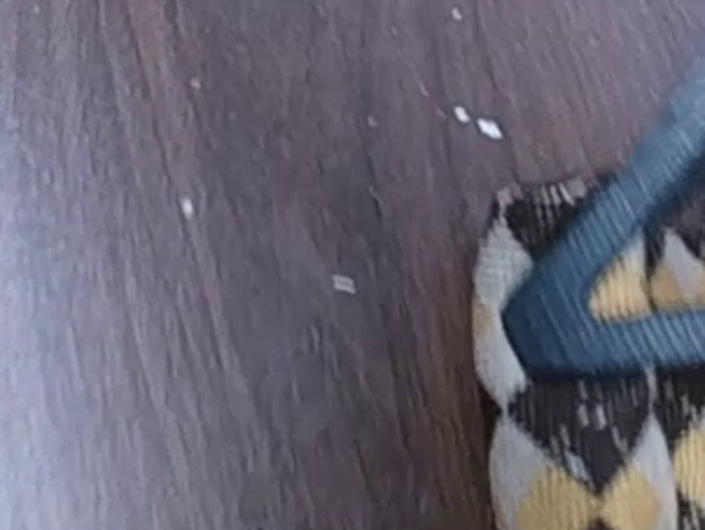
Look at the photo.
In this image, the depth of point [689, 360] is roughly 122 mm.
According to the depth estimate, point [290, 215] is 157 mm from the camera.
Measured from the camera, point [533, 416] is 133 mm away.
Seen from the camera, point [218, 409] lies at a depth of 141 mm.
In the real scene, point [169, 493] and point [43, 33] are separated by 98 mm, point to point.
